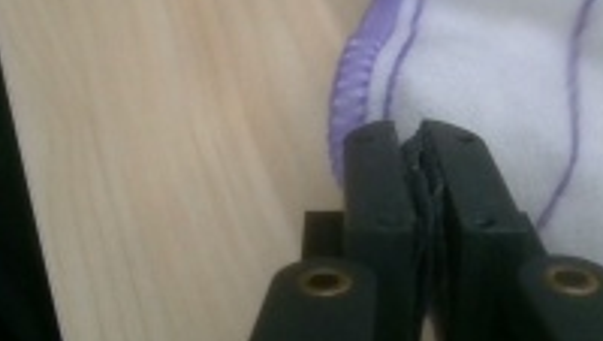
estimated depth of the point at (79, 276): 14.0 centimetres
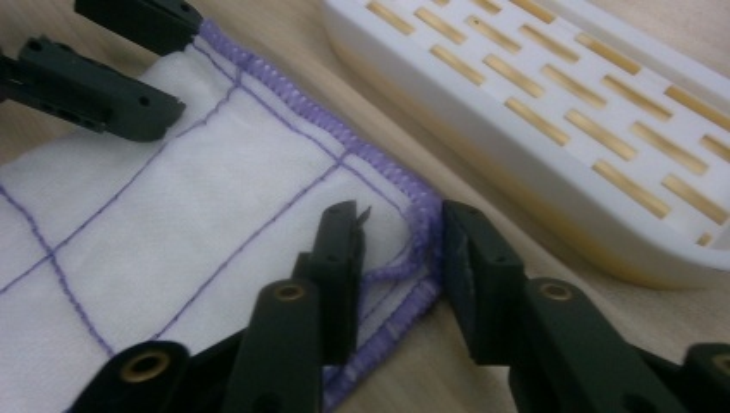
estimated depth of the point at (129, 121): 11.4 centimetres
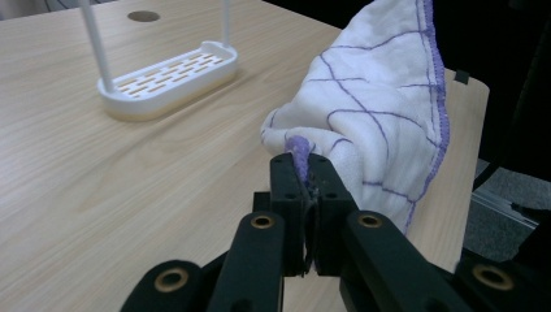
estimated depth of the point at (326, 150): 13.9 centimetres
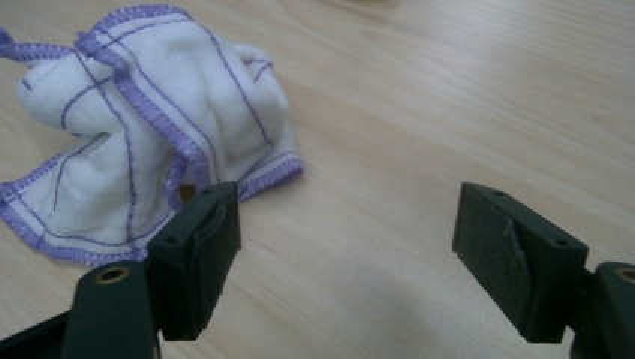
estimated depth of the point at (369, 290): 13.5 centimetres
